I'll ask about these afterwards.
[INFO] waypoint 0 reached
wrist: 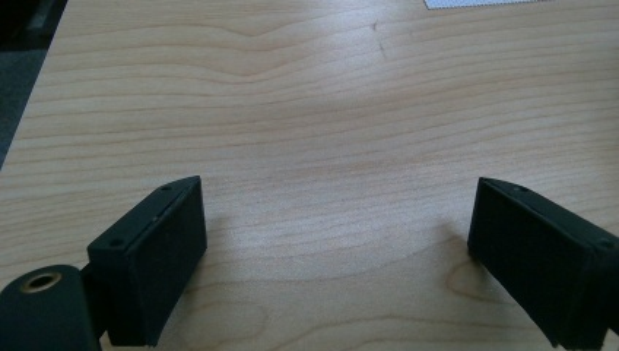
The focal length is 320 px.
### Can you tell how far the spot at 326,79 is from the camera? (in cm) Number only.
13.2

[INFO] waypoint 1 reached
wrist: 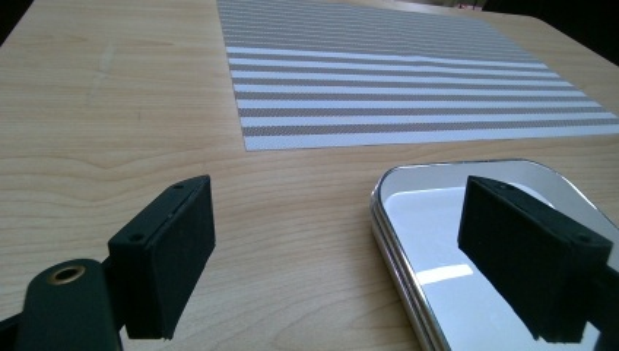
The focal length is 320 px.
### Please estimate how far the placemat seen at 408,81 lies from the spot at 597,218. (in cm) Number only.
20.6

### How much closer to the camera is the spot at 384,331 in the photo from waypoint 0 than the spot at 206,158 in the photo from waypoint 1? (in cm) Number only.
12.4

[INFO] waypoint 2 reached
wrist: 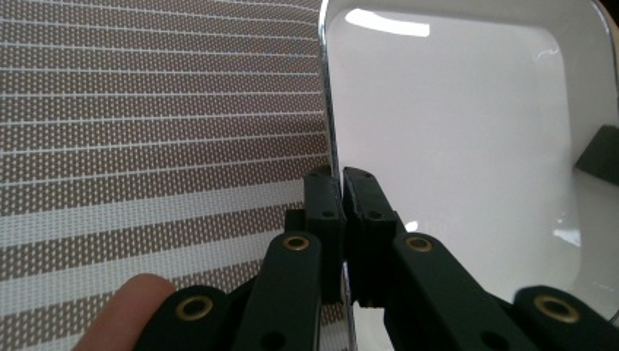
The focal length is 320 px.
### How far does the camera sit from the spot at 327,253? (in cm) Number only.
7.8

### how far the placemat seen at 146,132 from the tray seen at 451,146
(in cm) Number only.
13.7

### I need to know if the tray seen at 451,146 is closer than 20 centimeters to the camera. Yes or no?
Yes

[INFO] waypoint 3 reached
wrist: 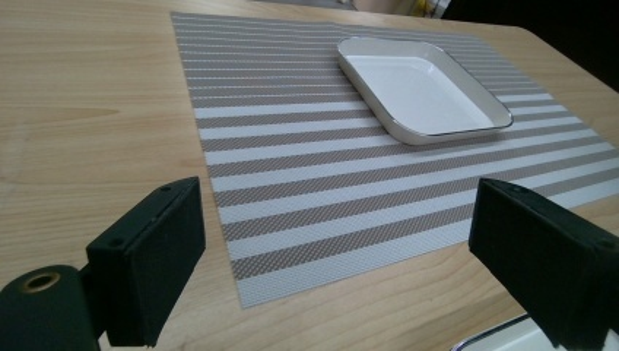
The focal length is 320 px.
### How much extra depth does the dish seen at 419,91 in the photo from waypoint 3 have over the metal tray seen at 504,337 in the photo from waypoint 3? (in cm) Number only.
17.2

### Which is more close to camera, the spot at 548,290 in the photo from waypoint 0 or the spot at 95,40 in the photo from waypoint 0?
spot at 548,290 in the photo from waypoint 0

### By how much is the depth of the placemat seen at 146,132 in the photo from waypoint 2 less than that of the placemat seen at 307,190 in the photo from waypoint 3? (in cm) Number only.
7.0

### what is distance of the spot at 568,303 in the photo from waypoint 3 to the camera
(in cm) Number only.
6.5

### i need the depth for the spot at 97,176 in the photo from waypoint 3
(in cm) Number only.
18.1

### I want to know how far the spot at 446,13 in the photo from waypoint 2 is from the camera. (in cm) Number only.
15.6

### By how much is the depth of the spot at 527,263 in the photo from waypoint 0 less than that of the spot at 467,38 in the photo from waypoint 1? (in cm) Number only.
40.0

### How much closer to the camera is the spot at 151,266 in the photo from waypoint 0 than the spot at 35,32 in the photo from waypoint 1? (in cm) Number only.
20.6

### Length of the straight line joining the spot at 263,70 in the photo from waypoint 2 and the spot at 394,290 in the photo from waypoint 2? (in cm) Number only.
14.2

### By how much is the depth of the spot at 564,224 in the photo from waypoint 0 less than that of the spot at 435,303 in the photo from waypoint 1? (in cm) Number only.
11.1

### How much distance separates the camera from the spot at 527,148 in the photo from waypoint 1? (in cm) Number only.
29.9

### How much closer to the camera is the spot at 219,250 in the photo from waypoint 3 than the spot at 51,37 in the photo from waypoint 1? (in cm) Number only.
9.9

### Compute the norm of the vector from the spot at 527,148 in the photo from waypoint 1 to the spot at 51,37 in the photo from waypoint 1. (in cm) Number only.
44.0

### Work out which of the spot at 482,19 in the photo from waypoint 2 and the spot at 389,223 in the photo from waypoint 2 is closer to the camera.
spot at 389,223 in the photo from waypoint 2

